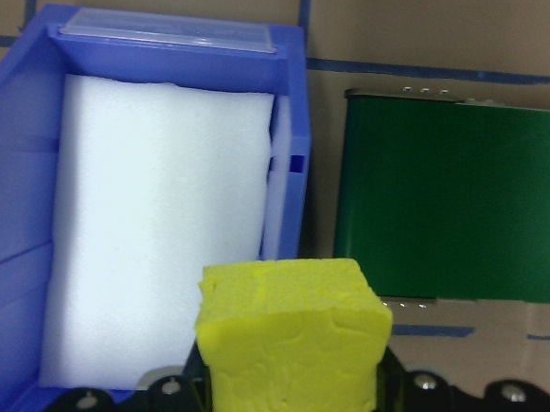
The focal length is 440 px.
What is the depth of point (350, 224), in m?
0.332
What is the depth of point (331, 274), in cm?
15.3
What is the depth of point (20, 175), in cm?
30.5
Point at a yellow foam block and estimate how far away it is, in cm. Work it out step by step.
Position in the image: (294, 331)
Opposite edges: (197, 335), (389, 335)
Size in pixels = 389 − 197 = 192 px
Actual size ≈ 5.8 cm
Distance = focal length × actual size / size in pixels = 440 × 5.8 / 192 = 13.3 cm
